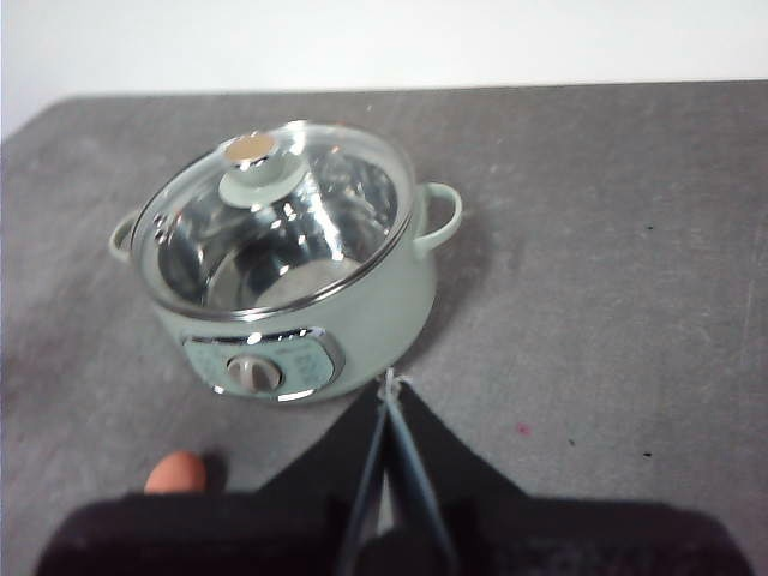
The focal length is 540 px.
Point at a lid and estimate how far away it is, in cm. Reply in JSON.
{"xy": [222, 221], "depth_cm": 52.5}
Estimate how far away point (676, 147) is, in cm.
61.1
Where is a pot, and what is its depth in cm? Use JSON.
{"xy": [281, 255], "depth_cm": 56.5}
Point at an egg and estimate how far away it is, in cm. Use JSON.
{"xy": [180, 473], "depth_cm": 41.2}
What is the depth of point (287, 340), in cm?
37.8
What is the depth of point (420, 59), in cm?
78.6
